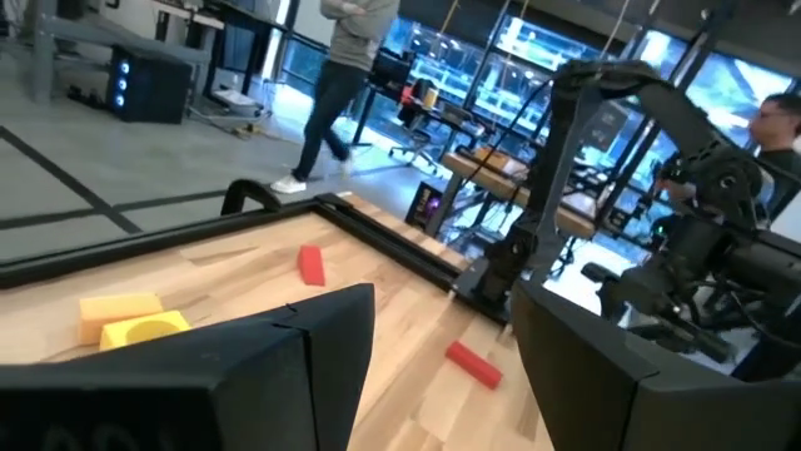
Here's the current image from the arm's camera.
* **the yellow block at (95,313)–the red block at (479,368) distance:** 42.4 cm
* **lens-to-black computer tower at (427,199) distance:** 286.7 cm
